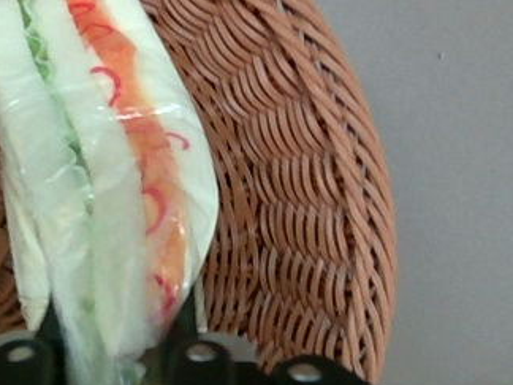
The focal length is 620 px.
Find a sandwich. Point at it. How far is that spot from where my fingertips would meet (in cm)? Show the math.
Where the fingertips would meet: at (129, 306), depth ≈ 16.3 cm
Sandwich: at (100, 151), depth ≈ 14.9 cm
Ahead = object depth - fingertip depth = 14.9 - 16.3 = -1.4 cm
Right of the fingertips ≈ -0.6 cm
Down from the fingertips ≈ -4.2 cm
Distance = √(ahead² + right² + down²) = √((-1.4)² + (-0.6)² + (-4.2)²) = 4.5 cm
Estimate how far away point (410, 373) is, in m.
0.277
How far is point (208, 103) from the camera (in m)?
0.239
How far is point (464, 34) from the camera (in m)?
0.260
